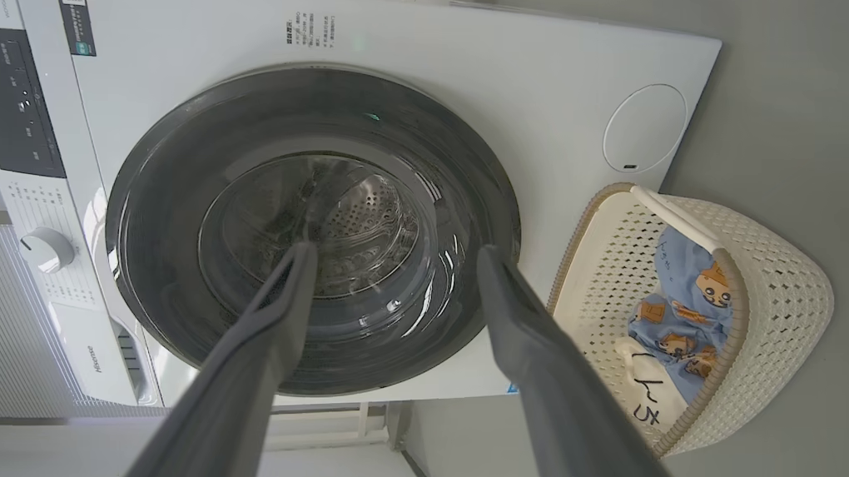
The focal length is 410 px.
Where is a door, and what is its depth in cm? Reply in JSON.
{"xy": [168, 164], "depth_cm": 38.7}
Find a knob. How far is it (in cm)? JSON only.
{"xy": [45, 250], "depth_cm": 44.9}
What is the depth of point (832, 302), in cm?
33.6
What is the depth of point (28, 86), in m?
0.378
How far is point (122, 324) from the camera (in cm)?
52.3
